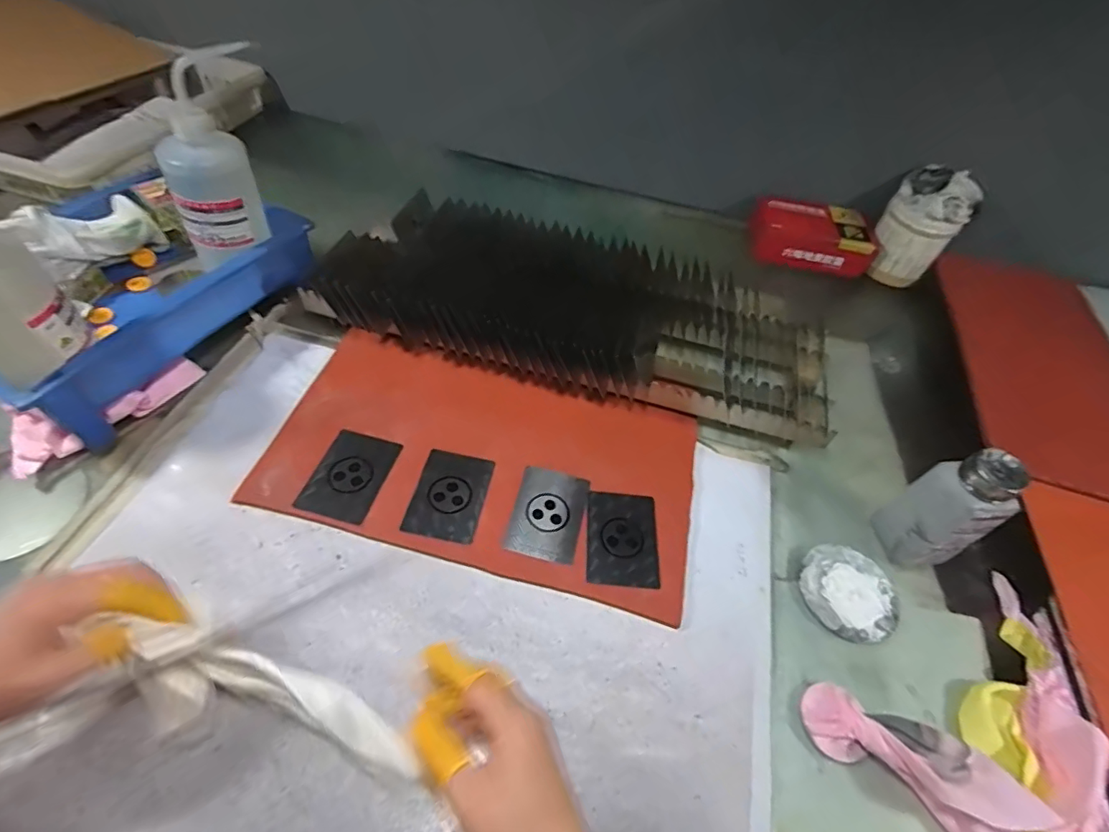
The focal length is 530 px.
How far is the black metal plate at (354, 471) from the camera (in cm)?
47.3
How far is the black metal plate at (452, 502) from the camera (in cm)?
47.1
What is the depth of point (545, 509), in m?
0.465
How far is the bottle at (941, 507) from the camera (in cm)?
44.7
